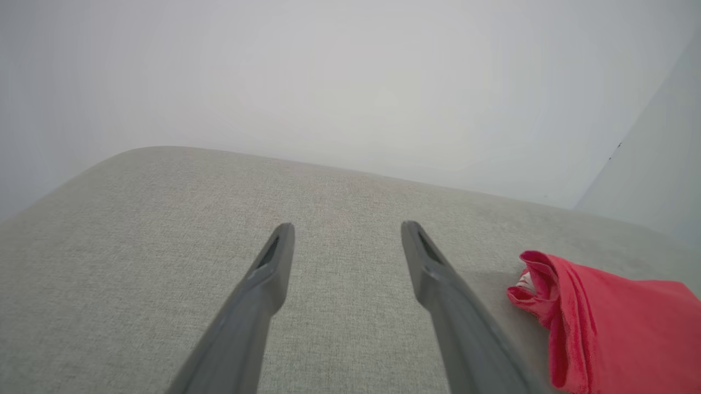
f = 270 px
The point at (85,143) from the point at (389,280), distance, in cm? about 72.3 cm
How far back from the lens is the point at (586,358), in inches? about 7.0 in
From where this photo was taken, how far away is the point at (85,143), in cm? about 57.2 cm
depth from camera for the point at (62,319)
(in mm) about 174 mm
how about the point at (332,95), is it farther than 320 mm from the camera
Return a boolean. true
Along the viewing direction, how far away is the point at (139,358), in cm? about 16.3 cm
